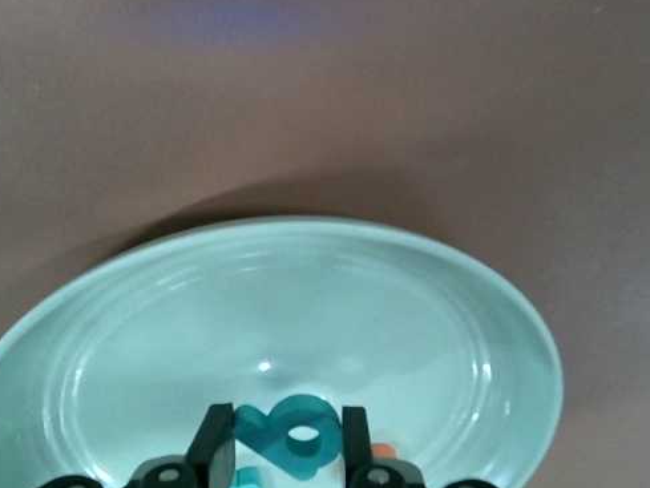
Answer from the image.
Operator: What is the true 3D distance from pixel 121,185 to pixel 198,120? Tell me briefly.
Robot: They're about 2.8 cm apart.
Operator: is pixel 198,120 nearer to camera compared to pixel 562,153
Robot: yes
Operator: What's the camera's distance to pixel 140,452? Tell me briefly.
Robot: Estimated at 19.1 cm.
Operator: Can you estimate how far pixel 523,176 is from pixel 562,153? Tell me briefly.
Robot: Estimated: 1.3 cm.
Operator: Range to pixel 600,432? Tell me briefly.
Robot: I'd estimate 23.6 cm.
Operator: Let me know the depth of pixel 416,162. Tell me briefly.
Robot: Approximately 14.8 cm.
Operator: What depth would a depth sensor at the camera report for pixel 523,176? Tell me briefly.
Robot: I'd estimate 15.5 cm.
